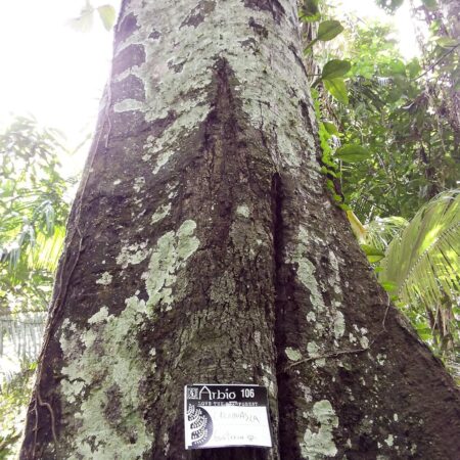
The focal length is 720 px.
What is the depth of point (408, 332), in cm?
116.9
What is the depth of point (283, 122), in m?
1.372
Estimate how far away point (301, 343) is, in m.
1.093
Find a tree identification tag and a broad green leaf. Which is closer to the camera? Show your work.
Tree identification tag: pixel (226, 416), depth: about 94.5 cm
Broad green leaf: pixel (352, 153), depth: about 155.6 cm
Comparison: 94.5 < 155.6
Answer: tree identification tag
